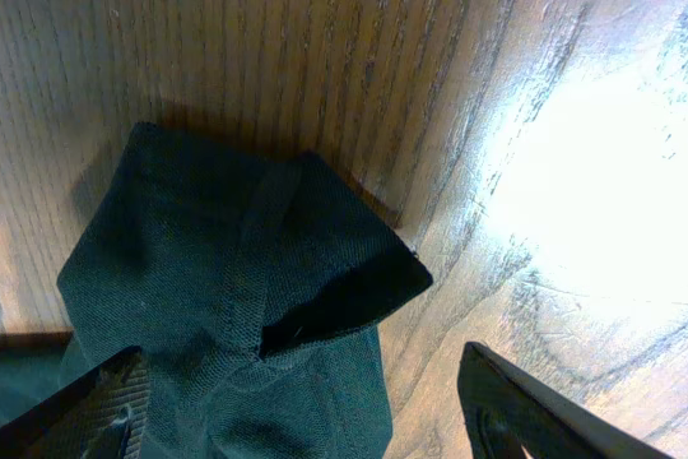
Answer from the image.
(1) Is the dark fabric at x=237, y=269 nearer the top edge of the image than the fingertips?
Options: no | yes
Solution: yes
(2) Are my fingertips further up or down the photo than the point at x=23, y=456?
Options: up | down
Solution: up
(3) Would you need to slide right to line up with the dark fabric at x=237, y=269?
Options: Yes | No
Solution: No
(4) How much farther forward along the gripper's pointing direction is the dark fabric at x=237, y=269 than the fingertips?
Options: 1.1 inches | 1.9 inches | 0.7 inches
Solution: 0.7 inches
